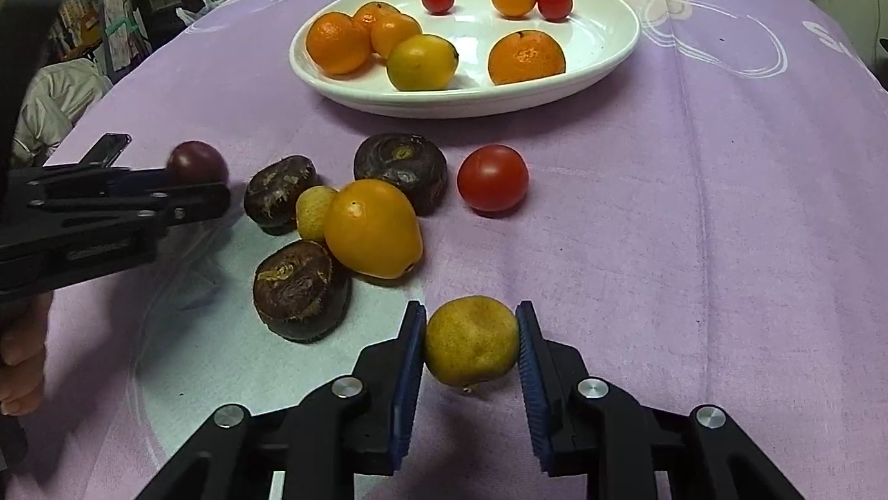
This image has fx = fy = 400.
A person facing toward the camera: which side of the red tomato at [491, 177] is the small yellow fruit at [315, 212] on for them, right or left?
right
After turning the image 90 degrees clockwise, is the small yellow fruit at [315, 212] above or below the red tomato at [491, 177]?
above
First claim: the small yellow-brown fruit at [472, 341] is closer to the camera than the red tomato at [491, 177]. Second claim: the red tomato at [491, 177] is closer to the camera than the small yellow-brown fruit at [472, 341]. Which should be accepted, the first claim or the second claim?
the first claim
Cropping in from just one edge, from which edge, top or bottom, would the small yellow-brown fruit at [472, 341] survive longer than the orange fruit at [373, 228]?
top
A robot ignoring depth compares the image sizes of the small yellow-brown fruit at [472, 341] and the red tomato at [491, 177]. Would it overestimate or underestimate the true size of the small yellow-brown fruit at [472, 341] relative to the red tomato at [491, 177]?
overestimate
